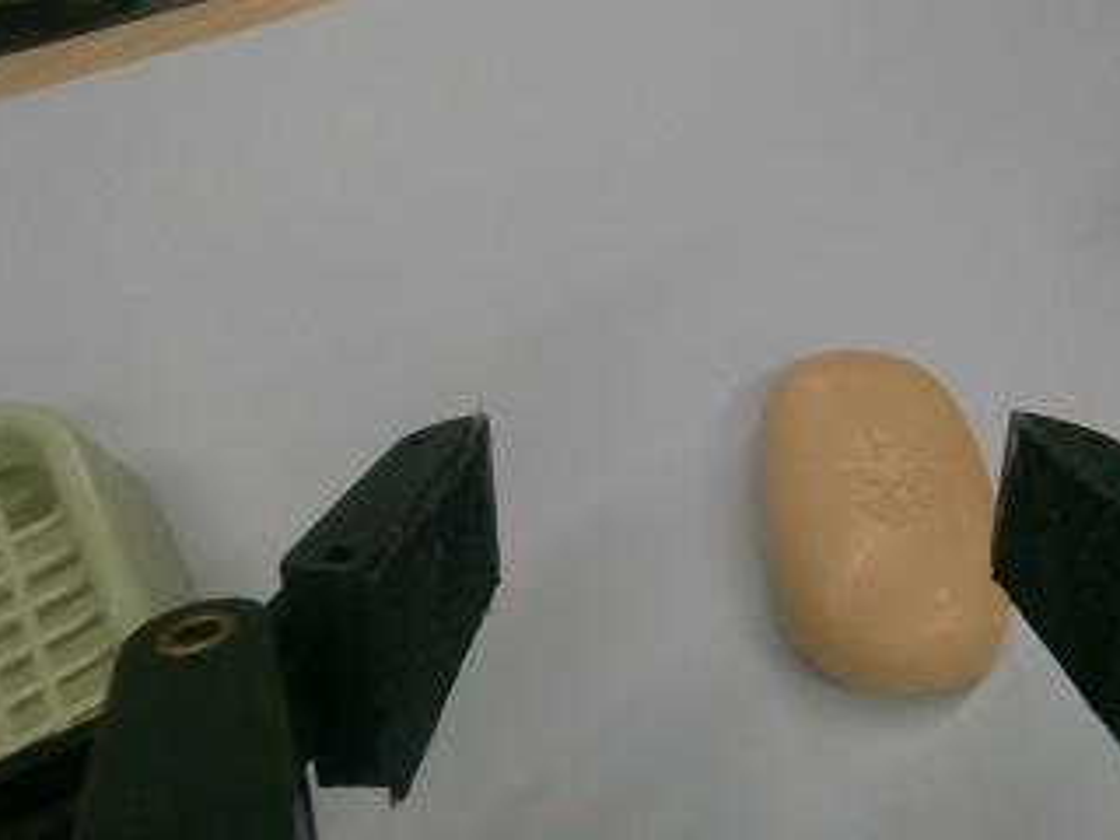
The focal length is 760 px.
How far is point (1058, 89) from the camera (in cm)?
31.9
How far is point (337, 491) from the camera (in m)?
0.200
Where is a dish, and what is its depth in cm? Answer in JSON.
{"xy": [22, 579], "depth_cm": 16.6}
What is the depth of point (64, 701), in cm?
15.3
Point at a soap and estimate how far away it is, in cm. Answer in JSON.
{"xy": [876, 516], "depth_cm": 17.4}
